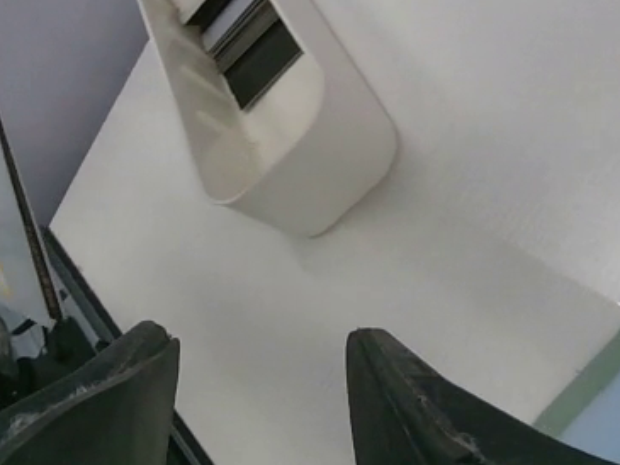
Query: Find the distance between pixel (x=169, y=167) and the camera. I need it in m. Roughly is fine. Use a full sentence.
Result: From where the picture was taken, pixel (x=169, y=167) is about 0.58 metres away.
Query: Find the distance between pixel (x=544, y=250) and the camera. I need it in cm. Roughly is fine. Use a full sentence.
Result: Measured from the camera, pixel (x=544, y=250) is 33 centimetres away.
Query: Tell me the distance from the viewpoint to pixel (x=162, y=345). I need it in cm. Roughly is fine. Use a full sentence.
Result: The depth of pixel (x=162, y=345) is 13 centimetres.
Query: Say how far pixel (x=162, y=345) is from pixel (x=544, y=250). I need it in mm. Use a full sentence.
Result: Going straight from pixel (x=162, y=345) to pixel (x=544, y=250) covers 247 millimetres.
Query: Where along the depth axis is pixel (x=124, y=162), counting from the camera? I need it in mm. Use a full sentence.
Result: Pixel (x=124, y=162) sits 631 millimetres from the camera.
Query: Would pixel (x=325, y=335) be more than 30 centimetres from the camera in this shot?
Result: Yep.
